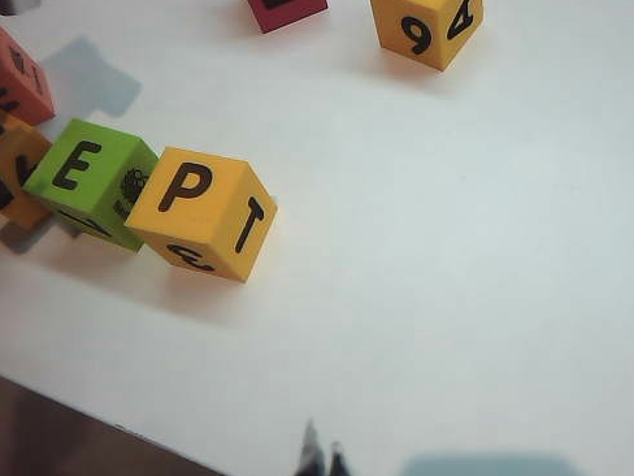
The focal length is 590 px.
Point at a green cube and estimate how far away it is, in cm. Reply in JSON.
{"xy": [88, 169], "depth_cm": 32.5}
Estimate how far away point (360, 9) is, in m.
0.418
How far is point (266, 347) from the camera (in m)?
0.313
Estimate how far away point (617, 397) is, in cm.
27.3
